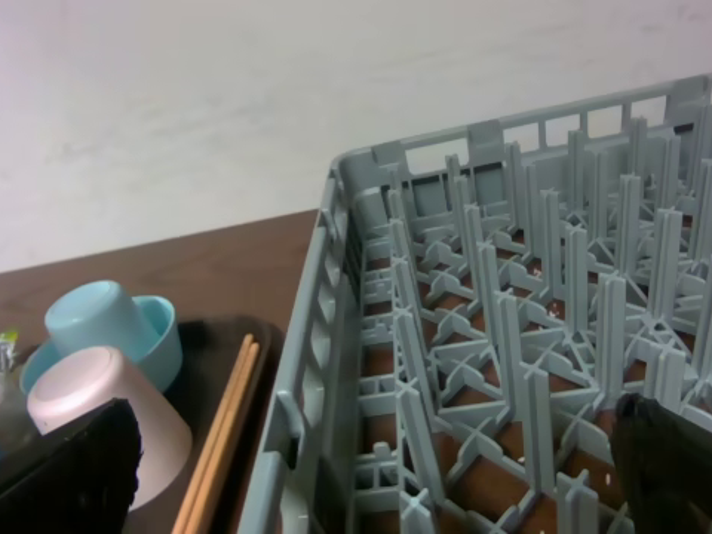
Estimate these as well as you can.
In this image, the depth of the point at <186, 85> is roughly 557 mm.
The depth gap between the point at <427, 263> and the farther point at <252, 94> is 115 mm.
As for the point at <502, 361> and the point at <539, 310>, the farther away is the point at <539, 310>.
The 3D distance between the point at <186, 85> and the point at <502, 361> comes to 478 mm.
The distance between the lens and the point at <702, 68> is 508 mm.
